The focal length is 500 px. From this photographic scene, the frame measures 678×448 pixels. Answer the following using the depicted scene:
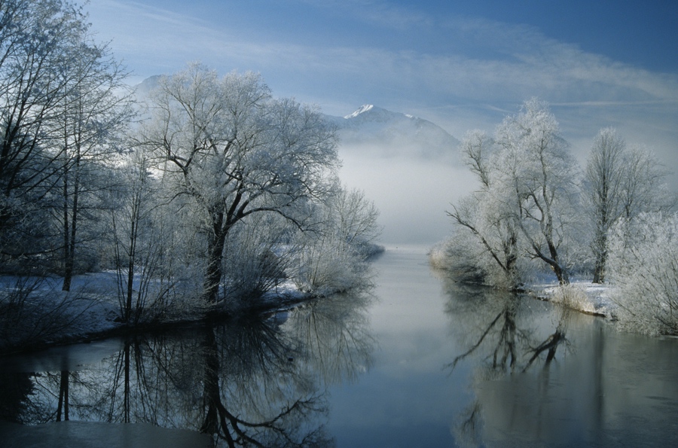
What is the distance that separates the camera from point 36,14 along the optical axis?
12367mm

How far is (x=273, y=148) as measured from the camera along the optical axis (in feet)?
61.2

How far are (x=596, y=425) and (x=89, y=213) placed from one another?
13568 mm

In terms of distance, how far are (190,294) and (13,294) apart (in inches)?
202

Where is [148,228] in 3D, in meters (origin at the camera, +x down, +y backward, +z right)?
(0.15, -16.06, -6.16)

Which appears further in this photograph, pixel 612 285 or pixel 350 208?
pixel 350 208

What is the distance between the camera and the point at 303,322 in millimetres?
18844

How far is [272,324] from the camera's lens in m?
18.1

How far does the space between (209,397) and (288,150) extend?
11453 millimetres

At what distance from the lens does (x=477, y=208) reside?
1220 inches

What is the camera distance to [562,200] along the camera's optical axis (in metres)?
28.2

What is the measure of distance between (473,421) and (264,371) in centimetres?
517

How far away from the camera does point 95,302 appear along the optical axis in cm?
1499

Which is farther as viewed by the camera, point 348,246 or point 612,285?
point 348,246

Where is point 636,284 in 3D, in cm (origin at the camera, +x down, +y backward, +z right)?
(195, -1592, 950)

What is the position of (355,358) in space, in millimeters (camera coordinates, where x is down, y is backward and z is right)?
(3617, -13430, 457)

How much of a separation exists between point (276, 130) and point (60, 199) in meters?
8.34

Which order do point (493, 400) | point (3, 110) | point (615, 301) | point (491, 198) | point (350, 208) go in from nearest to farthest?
1. point (493, 400)
2. point (3, 110)
3. point (615, 301)
4. point (491, 198)
5. point (350, 208)

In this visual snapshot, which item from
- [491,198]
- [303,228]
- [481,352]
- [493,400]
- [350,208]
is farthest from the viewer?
[350,208]

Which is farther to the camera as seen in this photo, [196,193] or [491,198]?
[491,198]

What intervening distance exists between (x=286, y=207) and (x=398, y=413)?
1211 centimetres

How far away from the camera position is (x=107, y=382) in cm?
1025

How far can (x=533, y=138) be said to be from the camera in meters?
27.5
